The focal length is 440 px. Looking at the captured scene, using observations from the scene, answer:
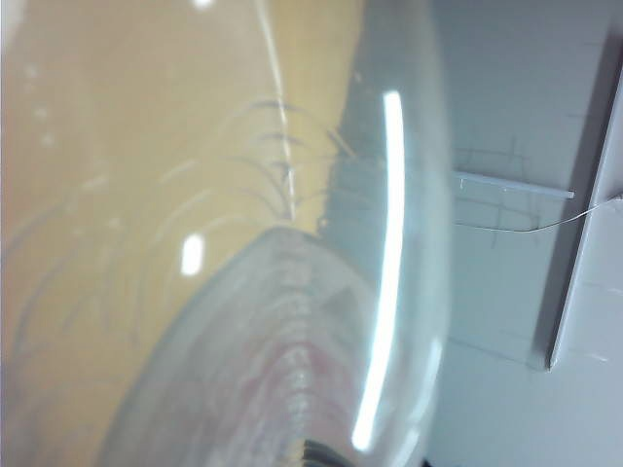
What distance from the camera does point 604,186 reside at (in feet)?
2.65

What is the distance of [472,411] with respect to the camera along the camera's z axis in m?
0.94

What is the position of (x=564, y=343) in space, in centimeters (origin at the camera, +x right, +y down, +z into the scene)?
(47.6, 21.6, 85.7)

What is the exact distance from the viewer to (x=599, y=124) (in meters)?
0.81

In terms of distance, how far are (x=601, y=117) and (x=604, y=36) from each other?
0.14 m

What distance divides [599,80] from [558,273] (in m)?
0.36

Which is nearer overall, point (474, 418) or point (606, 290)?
point (606, 290)

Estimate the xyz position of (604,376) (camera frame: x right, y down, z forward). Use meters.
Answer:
(0.539, 0.270, 0.830)

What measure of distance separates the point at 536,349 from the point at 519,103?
0.48 meters

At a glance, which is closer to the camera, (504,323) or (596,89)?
(596,89)

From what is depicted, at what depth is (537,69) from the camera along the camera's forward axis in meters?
0.84

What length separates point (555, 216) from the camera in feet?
2.79

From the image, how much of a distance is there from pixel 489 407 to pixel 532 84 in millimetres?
655

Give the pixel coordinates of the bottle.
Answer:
[321, 321]

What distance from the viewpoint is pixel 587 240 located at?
2.708 feet

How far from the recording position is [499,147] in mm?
889

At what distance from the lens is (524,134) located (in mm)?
868
